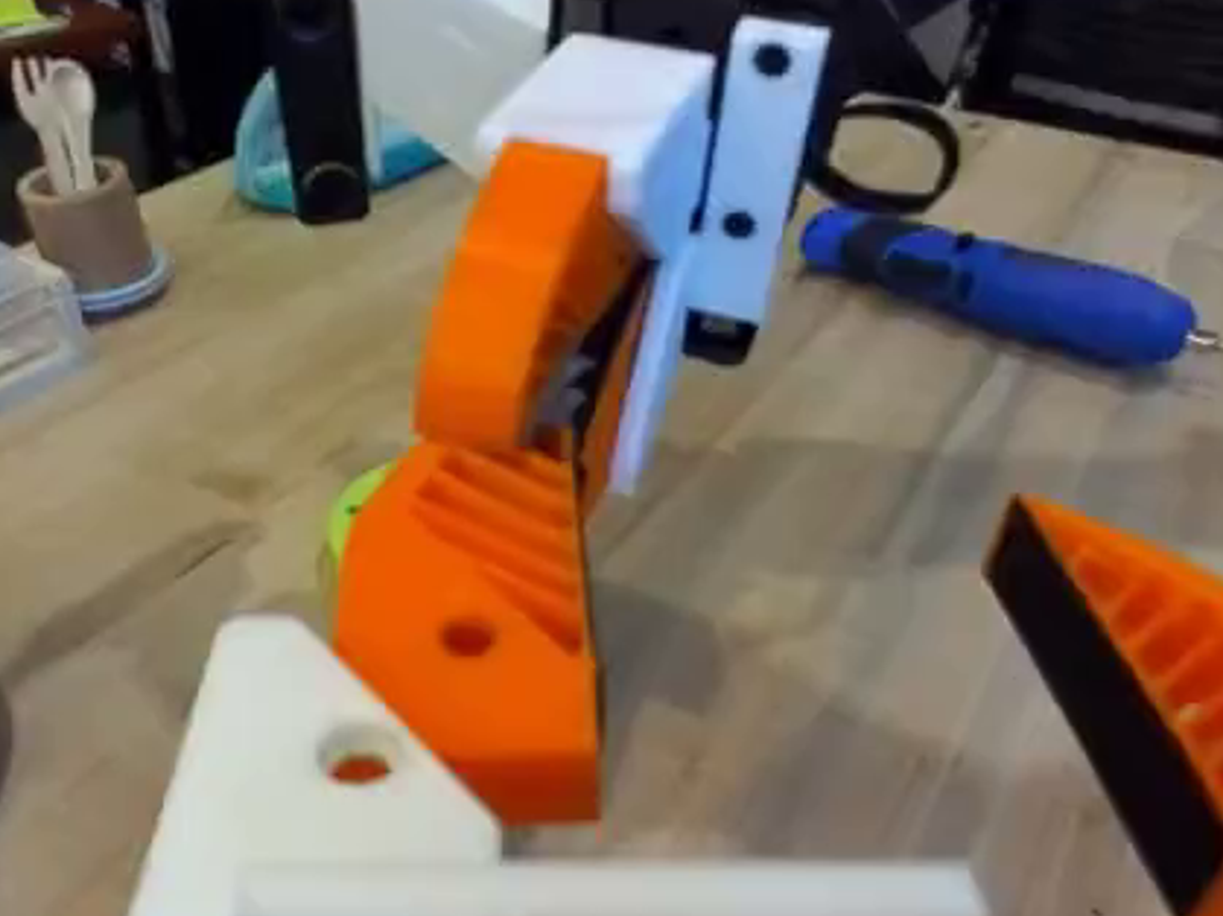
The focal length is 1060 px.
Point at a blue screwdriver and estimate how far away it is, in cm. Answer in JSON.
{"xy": [1081, 307], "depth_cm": 53.3}
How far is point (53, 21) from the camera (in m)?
1.432
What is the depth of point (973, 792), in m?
0.344
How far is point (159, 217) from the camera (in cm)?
69.4
